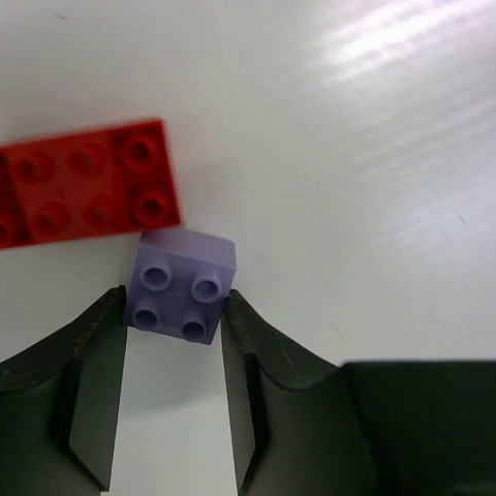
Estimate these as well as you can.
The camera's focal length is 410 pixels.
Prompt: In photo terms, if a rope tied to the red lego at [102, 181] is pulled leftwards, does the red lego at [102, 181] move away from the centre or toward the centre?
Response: away from the centre

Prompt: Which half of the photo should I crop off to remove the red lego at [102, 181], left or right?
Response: left

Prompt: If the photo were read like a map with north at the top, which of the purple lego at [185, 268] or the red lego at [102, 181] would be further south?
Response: the purple lego

